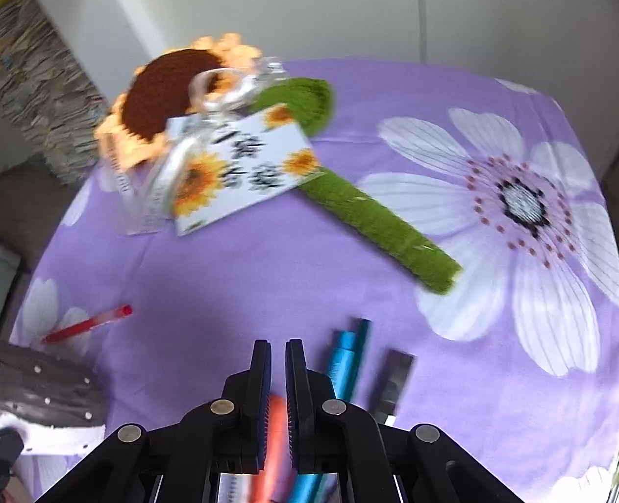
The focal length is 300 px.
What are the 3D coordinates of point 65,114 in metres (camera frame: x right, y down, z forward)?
(-0.893, -0.540, 0.772)

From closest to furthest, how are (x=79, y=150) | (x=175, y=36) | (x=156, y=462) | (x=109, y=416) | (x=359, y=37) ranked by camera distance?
(x=156, y=462), (x=109, y=416), (x=359, y=37), (x=175, y=36), (x=79, y=150)

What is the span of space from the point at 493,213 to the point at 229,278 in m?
0.196

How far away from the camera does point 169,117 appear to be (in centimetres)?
24.5

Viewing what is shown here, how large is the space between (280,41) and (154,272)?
0.519 m

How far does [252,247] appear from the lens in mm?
208

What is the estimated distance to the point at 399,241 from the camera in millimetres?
172

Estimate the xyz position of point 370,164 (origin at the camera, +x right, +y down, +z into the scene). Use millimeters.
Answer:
(49, -69, 229)

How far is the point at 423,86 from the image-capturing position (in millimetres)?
277

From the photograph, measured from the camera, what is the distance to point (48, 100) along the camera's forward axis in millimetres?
702

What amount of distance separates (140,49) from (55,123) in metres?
0.765

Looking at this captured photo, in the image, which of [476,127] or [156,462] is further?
[476,127]

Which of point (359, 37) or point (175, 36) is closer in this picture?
point (359, 37)

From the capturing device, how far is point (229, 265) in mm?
204

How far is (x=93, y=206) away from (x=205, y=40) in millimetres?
250

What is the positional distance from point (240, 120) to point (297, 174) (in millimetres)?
84

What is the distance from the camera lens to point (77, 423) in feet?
0.376

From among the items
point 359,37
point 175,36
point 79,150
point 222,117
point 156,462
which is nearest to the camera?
point 156,462

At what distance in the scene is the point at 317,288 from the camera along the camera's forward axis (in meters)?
0.186

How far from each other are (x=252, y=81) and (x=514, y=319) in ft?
0.894

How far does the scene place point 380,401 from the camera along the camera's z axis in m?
0.139

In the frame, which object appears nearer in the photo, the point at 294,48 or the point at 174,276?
the point at 174,276

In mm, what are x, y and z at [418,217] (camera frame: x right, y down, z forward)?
(76, -24, 199)
